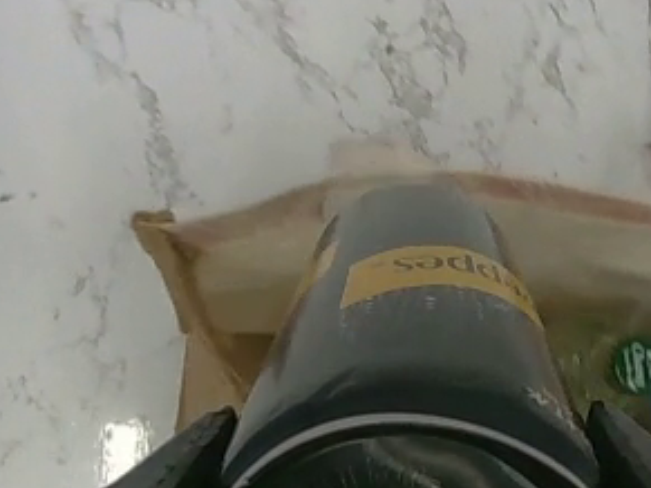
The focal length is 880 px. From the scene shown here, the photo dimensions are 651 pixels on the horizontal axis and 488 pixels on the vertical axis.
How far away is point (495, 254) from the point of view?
0.548 ft

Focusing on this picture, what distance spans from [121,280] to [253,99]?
13.9 cm

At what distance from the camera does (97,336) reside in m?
0.53

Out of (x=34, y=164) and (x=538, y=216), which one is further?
(x=34, y=164)

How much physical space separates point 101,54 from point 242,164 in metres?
0.11

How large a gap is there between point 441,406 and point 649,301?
35.7 cm

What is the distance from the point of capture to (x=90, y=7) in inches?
22.43

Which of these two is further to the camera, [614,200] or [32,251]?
[32,251]

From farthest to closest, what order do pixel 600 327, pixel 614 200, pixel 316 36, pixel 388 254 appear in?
pixel 316 36 > pixel 600 327 > pixel 614 200 > pixel 388 254

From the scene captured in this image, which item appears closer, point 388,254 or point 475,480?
point 475,480

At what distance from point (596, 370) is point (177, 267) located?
21.7 centimetres

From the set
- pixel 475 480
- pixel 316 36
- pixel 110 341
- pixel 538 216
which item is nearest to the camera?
pixel 475 480

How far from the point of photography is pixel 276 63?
22.54 inches

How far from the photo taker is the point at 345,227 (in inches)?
7.32

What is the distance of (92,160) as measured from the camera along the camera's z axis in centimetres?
55.1

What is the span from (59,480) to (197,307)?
0.27 metres

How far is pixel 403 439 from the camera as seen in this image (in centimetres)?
9.8

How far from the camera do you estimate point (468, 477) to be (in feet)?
0.32

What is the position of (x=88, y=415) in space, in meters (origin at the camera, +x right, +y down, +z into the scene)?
(-0.137, 0.100, 0.521)

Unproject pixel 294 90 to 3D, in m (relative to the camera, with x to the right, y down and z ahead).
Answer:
(-0.018, -0.096, 0.570)

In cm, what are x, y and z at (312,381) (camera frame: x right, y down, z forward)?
(-0.2, 1.8, 11.2)

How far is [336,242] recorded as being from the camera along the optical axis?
17.8 centimetres

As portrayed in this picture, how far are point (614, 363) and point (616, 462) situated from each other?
11.24 inches
